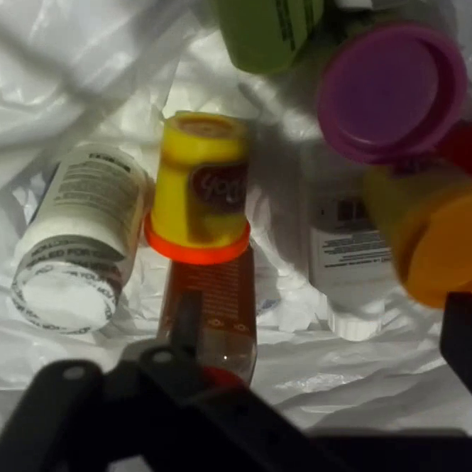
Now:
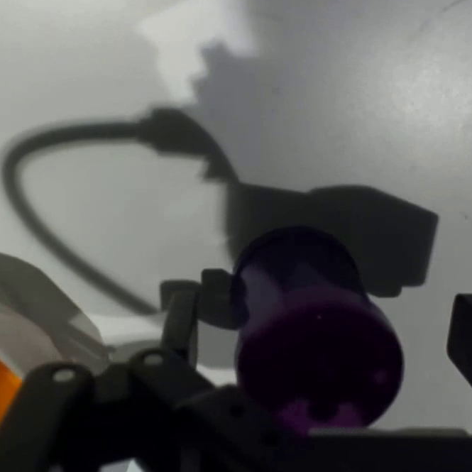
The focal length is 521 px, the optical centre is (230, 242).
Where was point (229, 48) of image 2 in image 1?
out of view
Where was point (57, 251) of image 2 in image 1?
out of view
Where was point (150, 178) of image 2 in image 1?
out of view
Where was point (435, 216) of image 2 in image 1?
out of view
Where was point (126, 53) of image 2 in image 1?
out of view
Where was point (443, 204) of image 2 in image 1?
out of view
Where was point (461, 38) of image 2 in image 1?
out of view
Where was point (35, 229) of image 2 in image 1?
out of view
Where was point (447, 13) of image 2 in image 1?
out of view
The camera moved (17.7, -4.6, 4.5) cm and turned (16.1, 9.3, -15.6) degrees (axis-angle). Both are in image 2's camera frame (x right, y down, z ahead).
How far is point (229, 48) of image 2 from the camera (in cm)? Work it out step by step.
Same point in image 1: out of view, so can't triangulate
Depth by eye ≈ 15.6 cm
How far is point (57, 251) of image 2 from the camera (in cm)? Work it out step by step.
Same point in image 1: out of view, so can't triangulate
Depth by eye ≈ 18.4 cm
